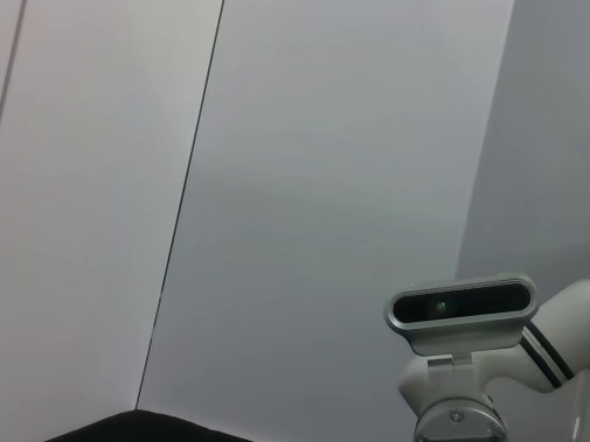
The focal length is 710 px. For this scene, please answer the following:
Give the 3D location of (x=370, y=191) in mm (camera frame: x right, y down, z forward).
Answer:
(100, -39, 943)

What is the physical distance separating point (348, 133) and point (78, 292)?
40.0 centimetres

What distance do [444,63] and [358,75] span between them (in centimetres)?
11.2

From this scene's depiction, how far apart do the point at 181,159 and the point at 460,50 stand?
1.294 feet

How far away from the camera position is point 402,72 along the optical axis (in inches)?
37.13

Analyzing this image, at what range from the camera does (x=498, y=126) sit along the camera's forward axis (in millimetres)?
948

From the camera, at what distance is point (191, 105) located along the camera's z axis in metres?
0.968

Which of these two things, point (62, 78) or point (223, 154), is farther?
point (223, 154)

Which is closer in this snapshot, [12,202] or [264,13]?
[12,202]

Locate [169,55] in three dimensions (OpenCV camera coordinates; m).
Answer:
(-0.155, -0.206, 0.895)

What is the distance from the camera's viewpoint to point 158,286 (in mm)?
979

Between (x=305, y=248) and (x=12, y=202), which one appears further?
(x=305, y=248)

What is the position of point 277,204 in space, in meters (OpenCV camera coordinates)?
(-0.024, -0.022, 0.960)

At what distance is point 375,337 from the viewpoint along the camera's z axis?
3.062ft

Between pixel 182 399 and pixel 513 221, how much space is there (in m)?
0.506

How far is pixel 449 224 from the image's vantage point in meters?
0.929

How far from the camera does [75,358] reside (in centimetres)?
81.8

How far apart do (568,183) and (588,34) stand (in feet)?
0.649

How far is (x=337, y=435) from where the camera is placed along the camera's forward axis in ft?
3.064

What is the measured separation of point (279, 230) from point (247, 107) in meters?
0.173

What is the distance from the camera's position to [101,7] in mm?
745
